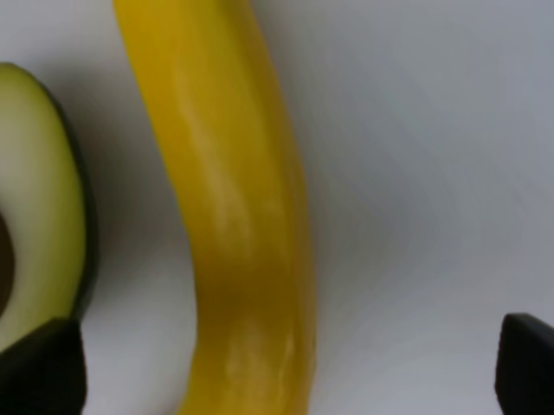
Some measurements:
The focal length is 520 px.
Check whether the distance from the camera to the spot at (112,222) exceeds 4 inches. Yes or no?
Yes

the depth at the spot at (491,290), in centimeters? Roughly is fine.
17

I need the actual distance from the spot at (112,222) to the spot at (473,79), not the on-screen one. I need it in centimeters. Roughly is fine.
12

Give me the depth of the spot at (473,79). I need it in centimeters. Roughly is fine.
16

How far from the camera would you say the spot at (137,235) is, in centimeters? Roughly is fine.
17

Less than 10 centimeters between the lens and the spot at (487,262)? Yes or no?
No

